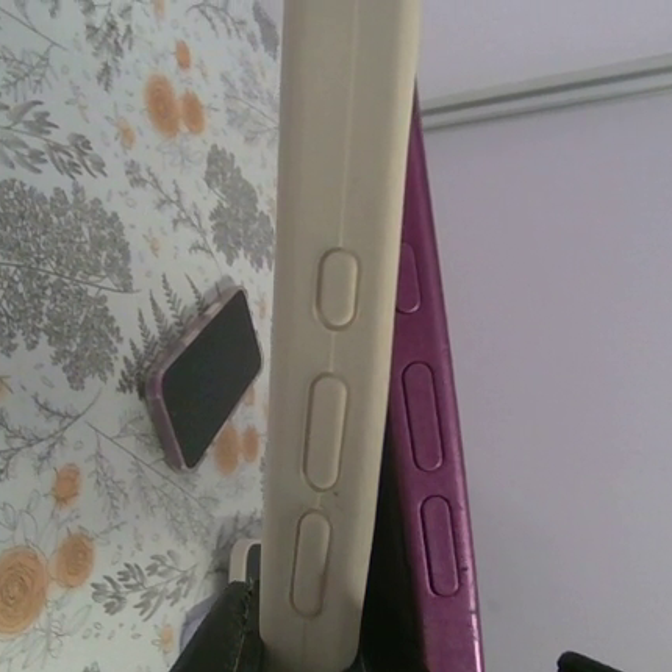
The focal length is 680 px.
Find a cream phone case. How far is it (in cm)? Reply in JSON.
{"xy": [347, 38], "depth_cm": 6.0}
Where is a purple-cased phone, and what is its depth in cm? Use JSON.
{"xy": [425, 469], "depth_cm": 8.2}
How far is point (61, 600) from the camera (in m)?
0.332
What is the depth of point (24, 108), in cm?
32.3
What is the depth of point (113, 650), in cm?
36.8
